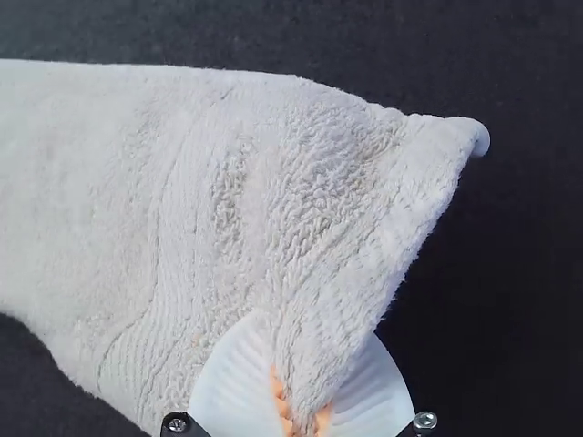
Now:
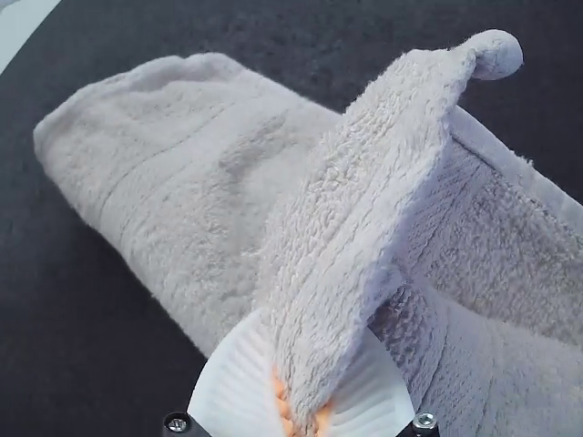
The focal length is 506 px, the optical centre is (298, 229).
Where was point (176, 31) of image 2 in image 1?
out of view
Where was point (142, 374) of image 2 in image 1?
out of view
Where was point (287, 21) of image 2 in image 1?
out of view
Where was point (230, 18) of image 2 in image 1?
out of view
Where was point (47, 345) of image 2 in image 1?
out of view
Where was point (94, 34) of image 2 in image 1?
out of view
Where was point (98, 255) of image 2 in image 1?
out of view
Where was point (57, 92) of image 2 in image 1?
out of view
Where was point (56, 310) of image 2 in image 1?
out of view
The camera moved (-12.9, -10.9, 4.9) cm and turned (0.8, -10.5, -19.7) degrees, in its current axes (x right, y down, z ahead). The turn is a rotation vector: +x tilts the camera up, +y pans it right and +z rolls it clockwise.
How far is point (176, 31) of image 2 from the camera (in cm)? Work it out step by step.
Same point in image 1: out of view, so can't triangulate
Estimated depth ≈ 31.6 cm
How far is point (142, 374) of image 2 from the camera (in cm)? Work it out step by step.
Same point in image 1: out of view, so can't triangulate
Estimated depth ≈ 22.6 cm
